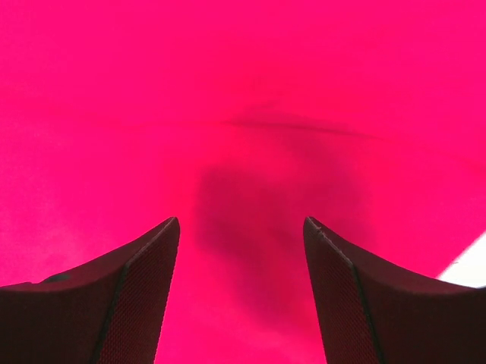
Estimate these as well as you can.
distance from camera to the red cloth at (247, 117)? I need it in cm. Use a full sentence. -> The red cloth is at a depth of 16.8 centimetres.
Are you pointing at the red cloth closely enough that the miss is under 1 centimetre? -> no
